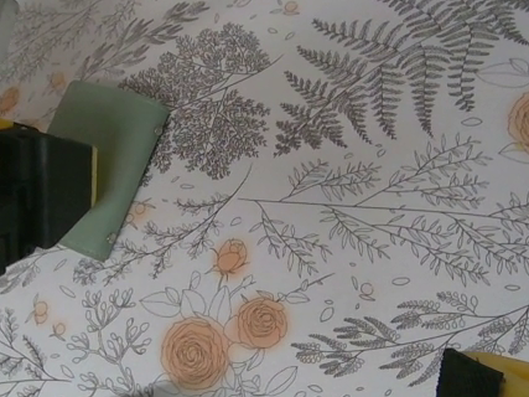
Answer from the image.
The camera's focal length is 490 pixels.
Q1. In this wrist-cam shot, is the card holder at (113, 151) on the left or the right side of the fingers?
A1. left

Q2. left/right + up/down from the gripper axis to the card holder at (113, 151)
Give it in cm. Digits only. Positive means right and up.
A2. (-5.2, -3.3)

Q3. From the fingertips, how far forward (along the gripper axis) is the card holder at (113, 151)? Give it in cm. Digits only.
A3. 21.6

